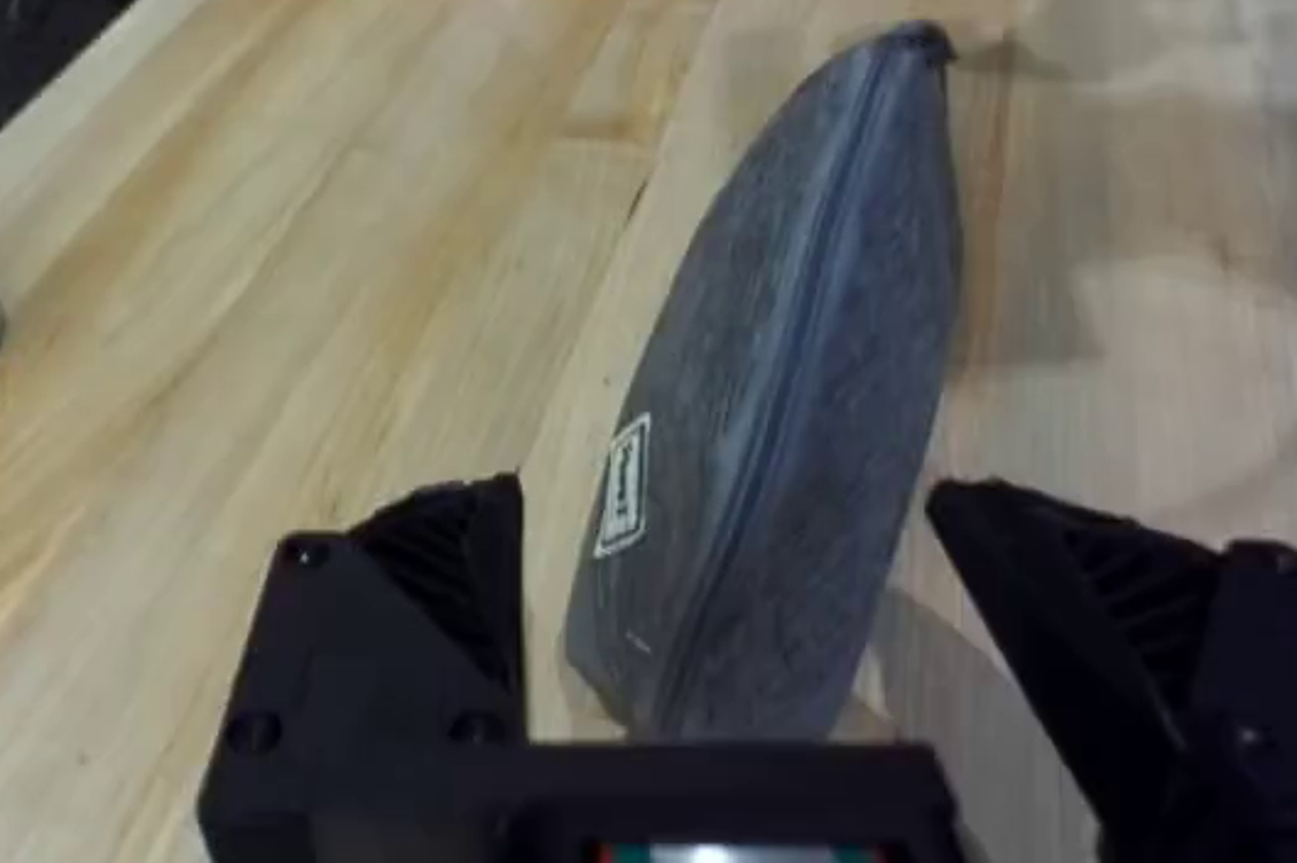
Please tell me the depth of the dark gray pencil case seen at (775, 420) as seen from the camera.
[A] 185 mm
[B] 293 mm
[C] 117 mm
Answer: [A]
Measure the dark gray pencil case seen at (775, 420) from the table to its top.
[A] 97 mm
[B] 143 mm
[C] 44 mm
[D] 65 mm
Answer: [A]
